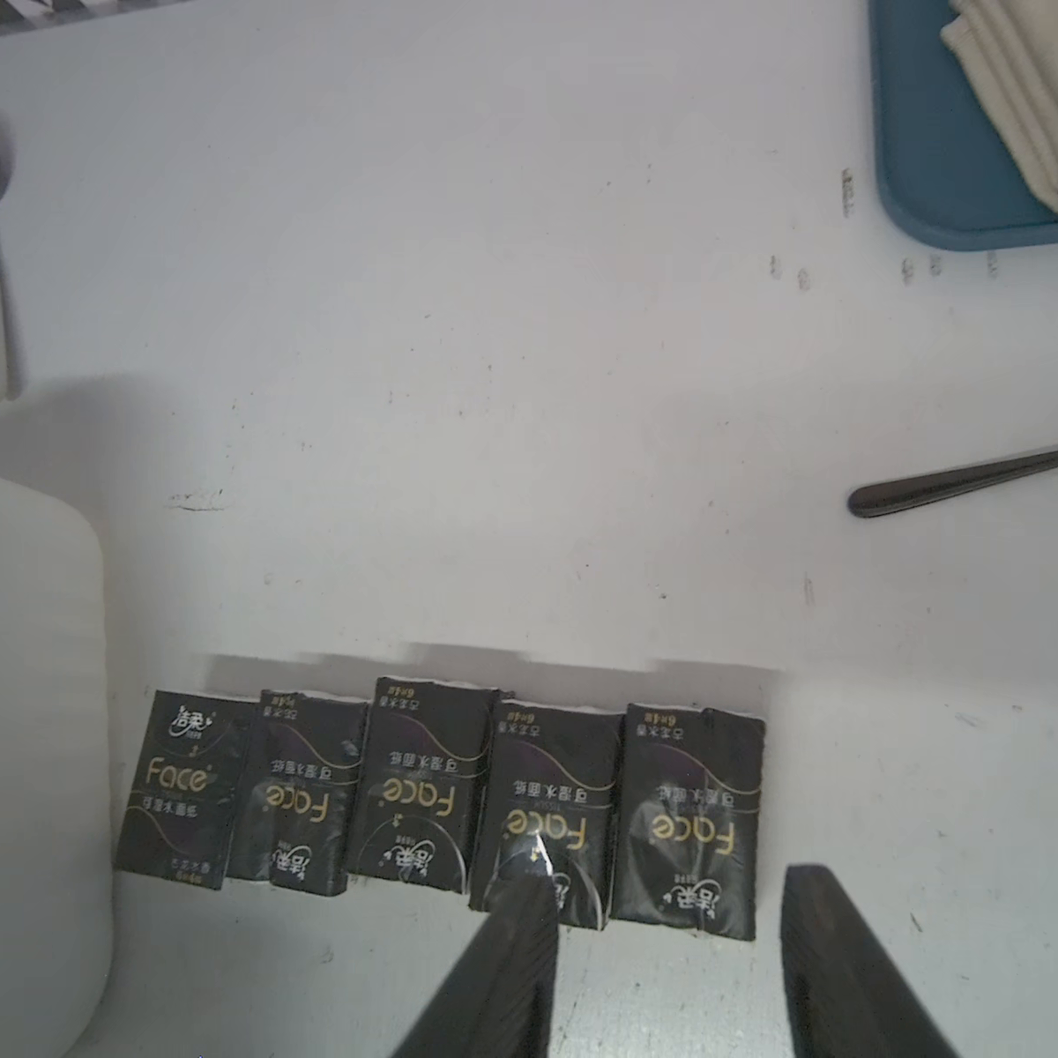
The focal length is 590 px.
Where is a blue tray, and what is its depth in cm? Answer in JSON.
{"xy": [955, 192], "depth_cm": 21.7}
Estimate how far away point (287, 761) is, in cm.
20.8
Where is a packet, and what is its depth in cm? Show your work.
Location: (690, 751)
Edge pixels: (620, 818), (757, 826)
Size in the image = √((757 − 620)² + (826 − 818)²) = 137 px
True size ≈ 4.1 cm
Distance from the camera = focal length × true size ÷ size in the image = 590 × 4.1 ÷ 137 = 17.7 cm
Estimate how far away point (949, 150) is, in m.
0.220
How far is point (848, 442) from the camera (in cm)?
21.8
